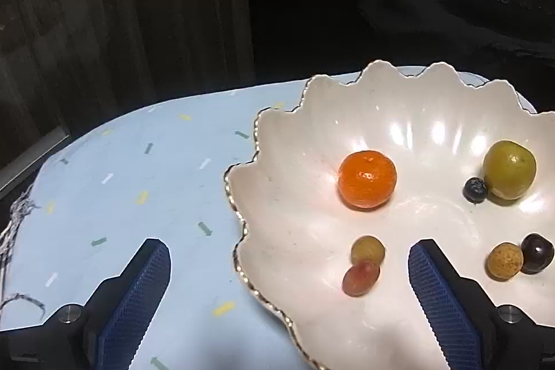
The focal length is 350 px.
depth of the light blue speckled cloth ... 303 millimetres.
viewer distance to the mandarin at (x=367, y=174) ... 247 millimetres.
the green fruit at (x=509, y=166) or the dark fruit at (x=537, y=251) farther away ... The green fruit.
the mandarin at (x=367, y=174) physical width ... 44 millimetres.
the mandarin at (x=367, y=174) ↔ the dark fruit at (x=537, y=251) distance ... 142 millimetres.
